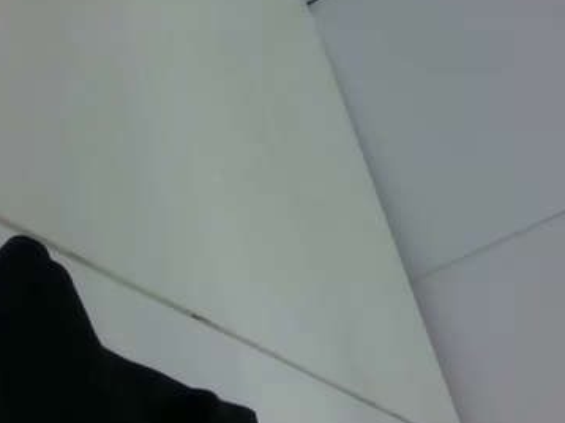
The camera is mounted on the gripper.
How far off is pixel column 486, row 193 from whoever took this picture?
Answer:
100.3 cm.
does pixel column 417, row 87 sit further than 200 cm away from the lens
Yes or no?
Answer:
No.
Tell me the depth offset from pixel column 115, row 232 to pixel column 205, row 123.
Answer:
19.4 cm.
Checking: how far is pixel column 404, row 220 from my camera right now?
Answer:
104.5 cm.
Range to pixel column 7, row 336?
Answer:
36.2 cm.
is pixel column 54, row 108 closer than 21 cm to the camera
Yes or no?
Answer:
No.
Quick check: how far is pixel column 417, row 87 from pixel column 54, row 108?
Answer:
64.6 cm.
